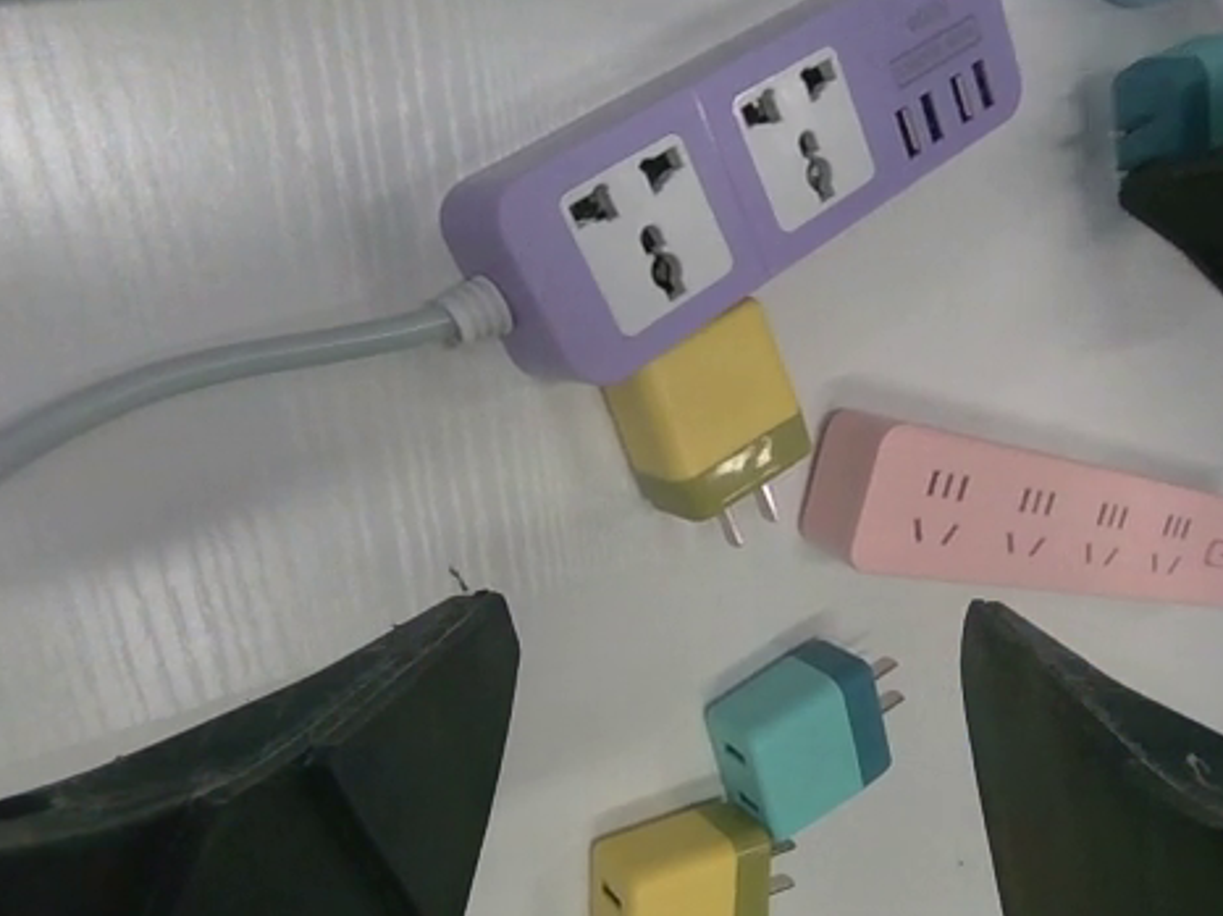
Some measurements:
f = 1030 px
Operator: Determine if the yellow plug at (709, 418) sits right or left of the pink power strip in the picture.
Robot: left
Operator: left or right: which way should the teal plug at (796, 733) move to be centred horizontally in the shot?
Robot: left
Operator: In this gripper camera view, is the yellow plug at (709, 418) too wide to fit between fingers that open to 30 mm? (yes/no)
Robot: Yes
Operator: Is the width of the teal plug at (796, 733) greater than 80 mm? (yes/no)
Robot: No
Operator: If the robot picked up the pink power strip and carried it over to the teal plug at (796, 733), would it move up or down in the image?
Robot: down
Operator: Which way, up or down in the image, would the teal plug at (796, 733) have to slide to end up at the yellow plug at (709, 418)?
Robot: up
